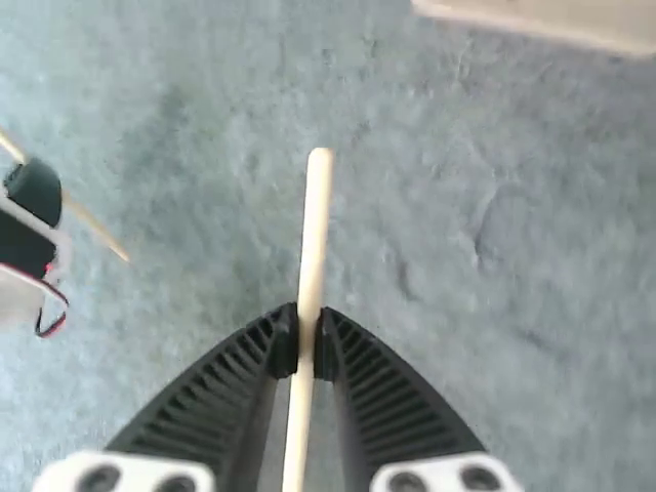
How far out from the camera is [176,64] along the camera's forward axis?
0.986 feet

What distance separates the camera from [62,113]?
32.2 cm

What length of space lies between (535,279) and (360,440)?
7.98 inches

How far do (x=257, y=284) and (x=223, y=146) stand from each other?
0.091 metres

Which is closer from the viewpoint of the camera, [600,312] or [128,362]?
[600,312]

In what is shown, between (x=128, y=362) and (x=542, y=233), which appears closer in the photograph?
(x=542, y=233)

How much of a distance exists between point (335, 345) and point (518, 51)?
0.216m

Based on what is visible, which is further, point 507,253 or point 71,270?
point 71,270

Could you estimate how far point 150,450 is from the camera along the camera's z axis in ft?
0.262

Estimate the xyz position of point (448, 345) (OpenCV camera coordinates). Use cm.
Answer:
(6.4, 5.7, 26.9)

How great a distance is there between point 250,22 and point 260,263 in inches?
5.94

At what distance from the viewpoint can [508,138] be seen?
0.257 meters

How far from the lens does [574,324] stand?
0.833ft

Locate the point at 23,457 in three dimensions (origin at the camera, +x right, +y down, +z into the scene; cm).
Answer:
(-23.4, 15.6, 34.1)

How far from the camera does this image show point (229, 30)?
11.48 inches

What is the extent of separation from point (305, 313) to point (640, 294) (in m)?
0.203

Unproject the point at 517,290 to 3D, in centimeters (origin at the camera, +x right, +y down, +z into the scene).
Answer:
(10.0, 2.4, 26.0)

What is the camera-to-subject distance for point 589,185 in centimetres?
24.9

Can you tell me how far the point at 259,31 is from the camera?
287 millimetres

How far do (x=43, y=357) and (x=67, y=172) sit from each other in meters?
0.134

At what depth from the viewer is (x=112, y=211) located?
0.315 meters
